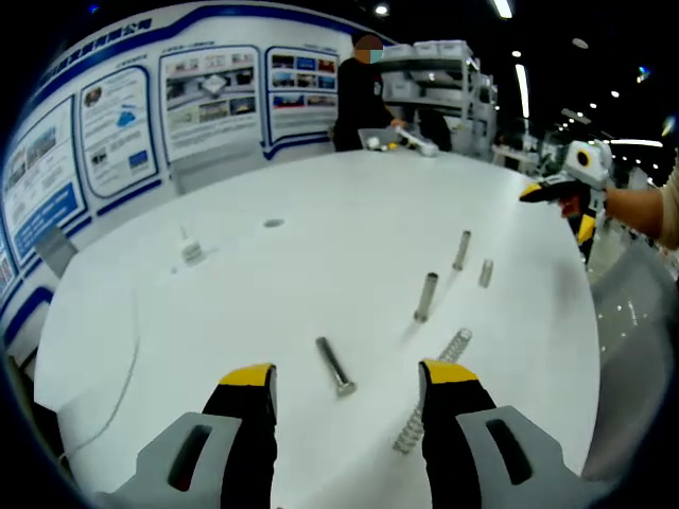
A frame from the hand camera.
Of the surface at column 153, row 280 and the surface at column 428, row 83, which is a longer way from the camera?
The surface at column 428, row 83.

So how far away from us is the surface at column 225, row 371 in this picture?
Around 6.8 in.

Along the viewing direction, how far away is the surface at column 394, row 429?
Around 5.2 in.

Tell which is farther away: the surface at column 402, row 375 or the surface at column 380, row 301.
The surface at column 380, row 301.

